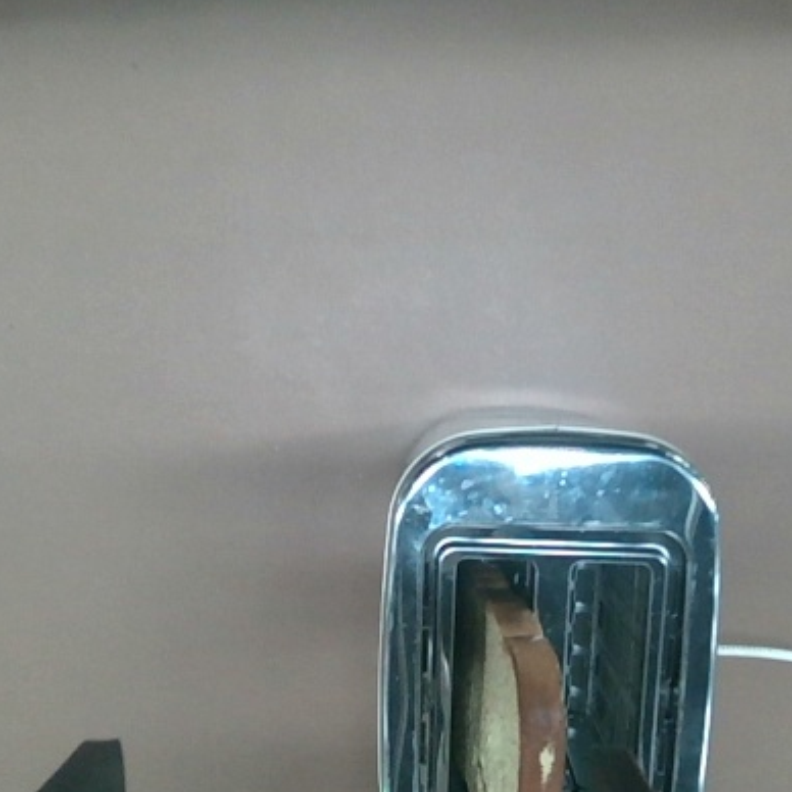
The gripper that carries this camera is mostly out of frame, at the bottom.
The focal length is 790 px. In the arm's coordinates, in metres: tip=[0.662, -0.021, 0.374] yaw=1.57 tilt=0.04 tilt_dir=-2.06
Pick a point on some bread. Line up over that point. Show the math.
Bread: at (509, 713)
Where the gripper would land: (406, 568)
Gap right in the picture ~ 0.043 m
Gap up in the picture ~ -0.053 m
Picture right, in the arm's axes = (cos(yaw), sin(yaw)) = (cos(1.57), sin(1.57)) = (0.001, 1.000)
Picture up, in the arm's axes = (-sin(yaw), cos(yaw)) = (-1.000, 0.001)
Move = gap right * picture right + gap up * picture up = 0.043 * (0.001, 1.000) + (-0.053) * (-1.000, 0.001) = (0.053, 0.043) m
Target = tip + move = (0.662, -0.021) + (0.053, 0.043) = (0.715, 0.022) m
Distance to move = sqrt(0.053**2 + 0.043**2) = 0.068 m
Lined up before moving (within 0.02 m)? 0.068 >= 0.02, so no
